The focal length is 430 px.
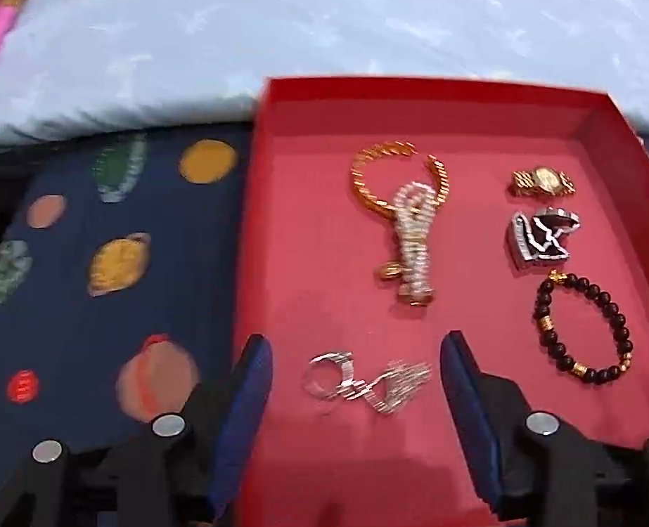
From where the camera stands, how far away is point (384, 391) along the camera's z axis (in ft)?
0.644

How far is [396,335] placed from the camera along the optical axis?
0.211 meters

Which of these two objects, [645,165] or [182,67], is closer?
[645,165]

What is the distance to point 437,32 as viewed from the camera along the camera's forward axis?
0.972 feet

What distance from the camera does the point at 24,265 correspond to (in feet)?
0.777

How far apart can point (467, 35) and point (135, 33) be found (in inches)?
10.74

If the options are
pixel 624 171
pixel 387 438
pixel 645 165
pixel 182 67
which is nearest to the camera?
pixel 387 438

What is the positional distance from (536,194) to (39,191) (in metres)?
0.352

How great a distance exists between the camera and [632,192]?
0.230m

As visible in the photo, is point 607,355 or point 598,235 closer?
point 607,355

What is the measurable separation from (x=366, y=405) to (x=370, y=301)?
2.14 inches

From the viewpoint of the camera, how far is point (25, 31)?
0.310 m

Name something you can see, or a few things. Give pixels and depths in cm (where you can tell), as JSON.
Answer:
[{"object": "gold bangle", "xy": [399, 180]}, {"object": "shallow red tray", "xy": [283, 222], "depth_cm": 24.6}, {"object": "pearl strand", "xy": [413, 243]}, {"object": "gold watch", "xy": [543, 181], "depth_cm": 24.6}]

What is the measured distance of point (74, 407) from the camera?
0.191 metres

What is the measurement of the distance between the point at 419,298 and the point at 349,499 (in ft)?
0.342

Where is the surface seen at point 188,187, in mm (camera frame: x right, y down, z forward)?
(-87, -47, 264)

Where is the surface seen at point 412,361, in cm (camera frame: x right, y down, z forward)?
(4.2, 4.8, 20.4)

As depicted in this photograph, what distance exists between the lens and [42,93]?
262 millimetres
